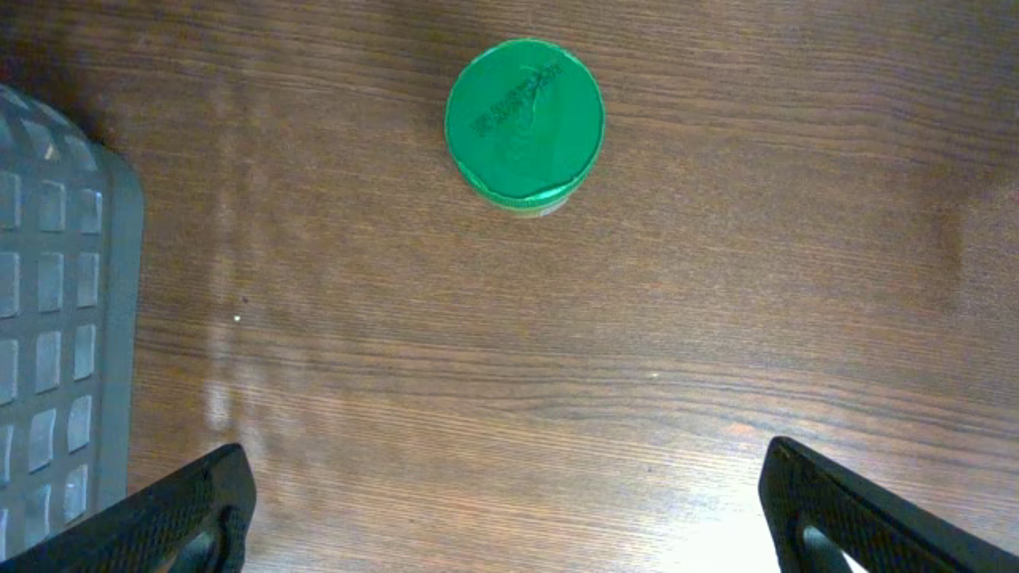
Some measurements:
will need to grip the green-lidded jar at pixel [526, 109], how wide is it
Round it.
Around 7 cm

